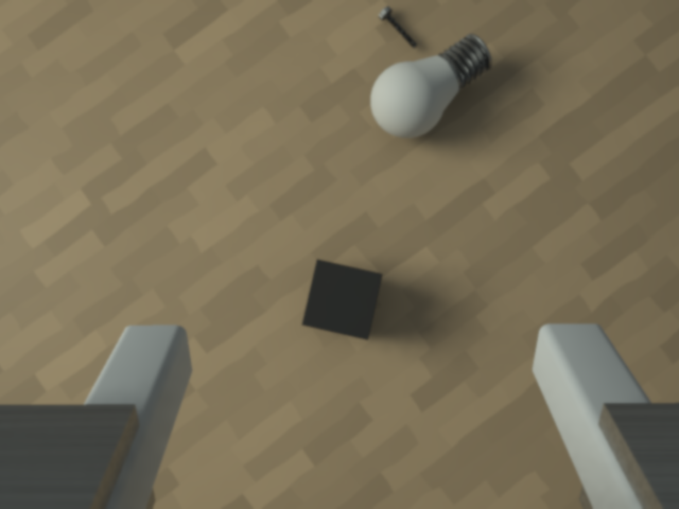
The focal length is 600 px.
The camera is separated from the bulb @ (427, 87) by 34.9cm.
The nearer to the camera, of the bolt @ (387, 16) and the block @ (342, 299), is the block.
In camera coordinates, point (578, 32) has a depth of 39.6cm.
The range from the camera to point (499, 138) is 38.9cm.
